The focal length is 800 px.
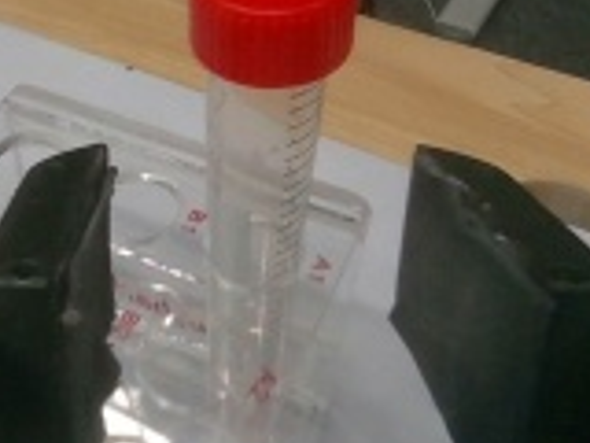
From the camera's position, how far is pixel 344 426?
0.199m

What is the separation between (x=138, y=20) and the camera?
33.3cm

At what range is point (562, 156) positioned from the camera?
29.4cm

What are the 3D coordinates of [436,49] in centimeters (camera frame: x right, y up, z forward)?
(5.6, 7.0, 33.1)

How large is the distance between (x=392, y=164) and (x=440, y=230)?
6.59 inches

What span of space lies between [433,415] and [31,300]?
0.152 metres

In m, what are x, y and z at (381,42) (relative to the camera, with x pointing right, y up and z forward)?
(0.034, 0.073, 0.331)

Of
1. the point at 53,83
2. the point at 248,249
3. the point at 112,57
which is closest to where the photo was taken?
the point at 248,249

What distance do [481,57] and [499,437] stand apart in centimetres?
26.7

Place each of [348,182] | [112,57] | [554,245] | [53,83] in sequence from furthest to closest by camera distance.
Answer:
[112,57]
[53,83]
[348,182]
[554,245]

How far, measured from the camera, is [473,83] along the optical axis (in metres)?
0.318

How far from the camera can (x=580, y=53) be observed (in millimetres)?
1341

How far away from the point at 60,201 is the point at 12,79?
8.22 inches

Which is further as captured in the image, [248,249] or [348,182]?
[348,182]

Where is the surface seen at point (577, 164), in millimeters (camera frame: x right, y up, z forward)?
(96, 20, 292)

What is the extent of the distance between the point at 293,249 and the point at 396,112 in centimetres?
18.2

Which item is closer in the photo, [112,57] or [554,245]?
[554,245]

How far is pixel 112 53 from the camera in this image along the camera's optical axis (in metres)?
0.317

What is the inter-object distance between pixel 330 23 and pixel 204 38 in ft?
0.051

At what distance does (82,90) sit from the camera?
0.271m

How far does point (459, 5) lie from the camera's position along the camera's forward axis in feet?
4.478

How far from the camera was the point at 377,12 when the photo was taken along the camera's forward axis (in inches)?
54.64
